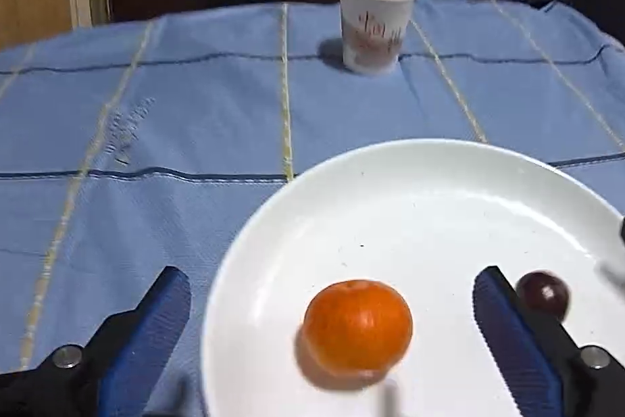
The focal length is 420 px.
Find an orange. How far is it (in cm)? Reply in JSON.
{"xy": [359, 326], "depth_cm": 15.2}
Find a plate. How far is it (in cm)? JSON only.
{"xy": [438, 192], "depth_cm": 25.4}
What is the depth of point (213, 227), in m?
0.244
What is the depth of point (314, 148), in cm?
30.6
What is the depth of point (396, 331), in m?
0.155
